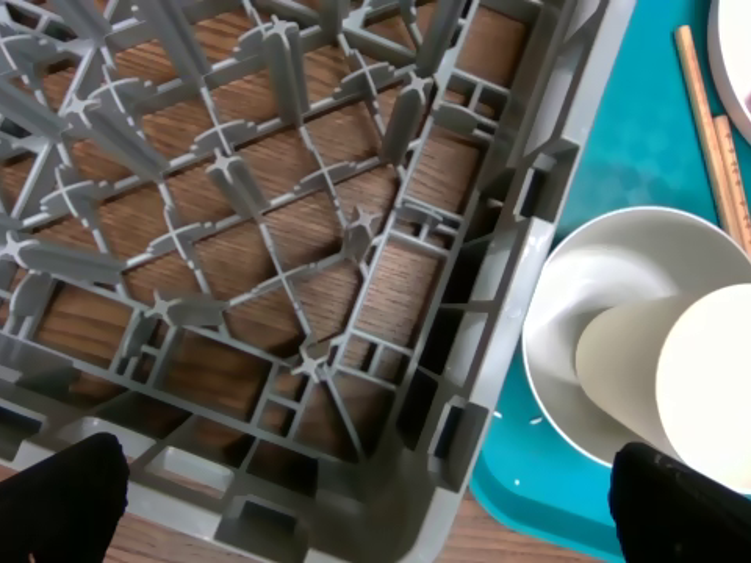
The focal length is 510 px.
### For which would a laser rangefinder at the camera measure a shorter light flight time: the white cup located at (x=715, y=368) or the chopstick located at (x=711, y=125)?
the white cup

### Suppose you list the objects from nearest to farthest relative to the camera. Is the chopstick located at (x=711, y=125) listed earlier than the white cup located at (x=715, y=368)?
no

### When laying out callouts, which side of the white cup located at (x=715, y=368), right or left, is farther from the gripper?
right

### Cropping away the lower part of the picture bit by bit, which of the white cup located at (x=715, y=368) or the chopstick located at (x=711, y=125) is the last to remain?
the chopstick

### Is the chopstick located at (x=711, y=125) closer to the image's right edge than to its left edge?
yes

